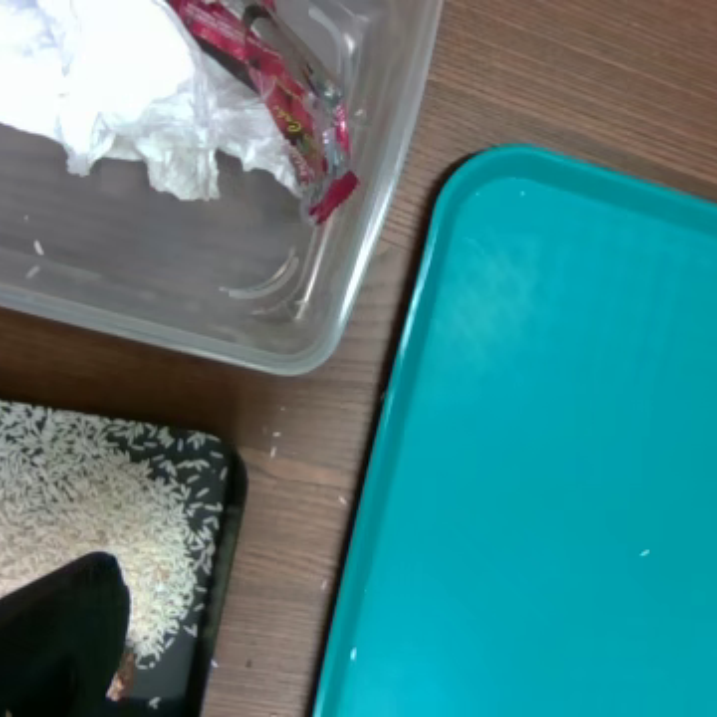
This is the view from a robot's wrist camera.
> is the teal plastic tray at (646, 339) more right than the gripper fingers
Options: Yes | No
Yes
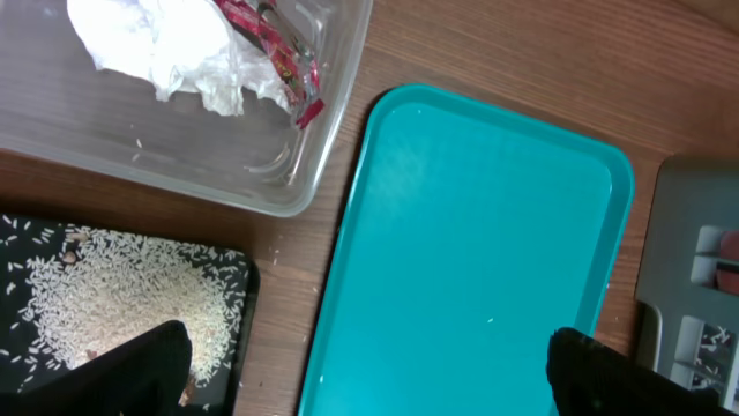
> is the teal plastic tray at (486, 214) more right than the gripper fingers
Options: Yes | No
Yes
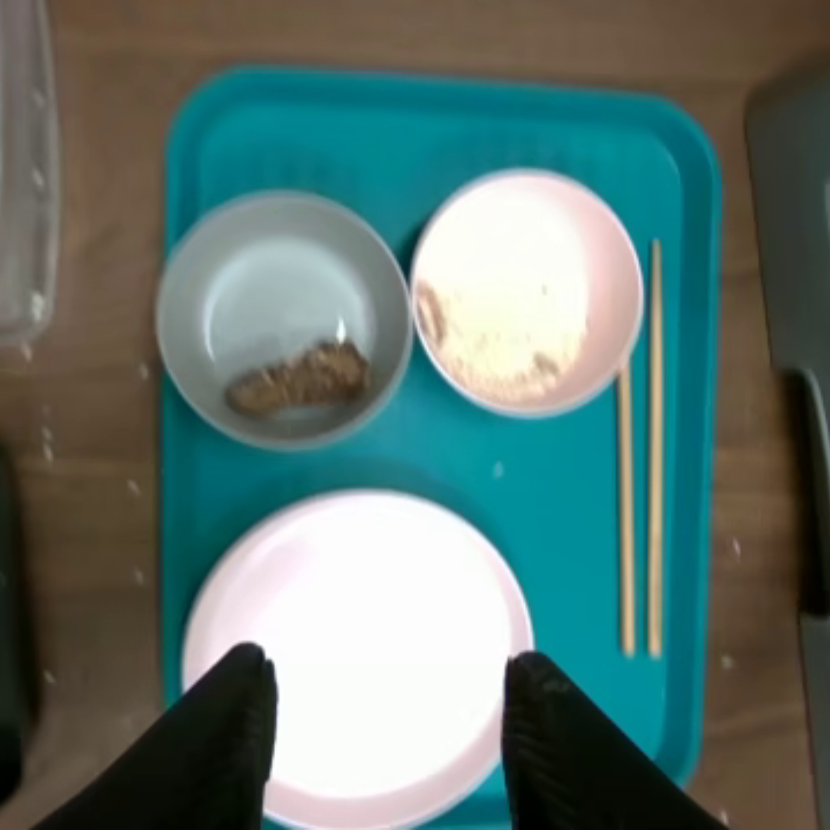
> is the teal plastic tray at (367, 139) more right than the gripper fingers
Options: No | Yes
No
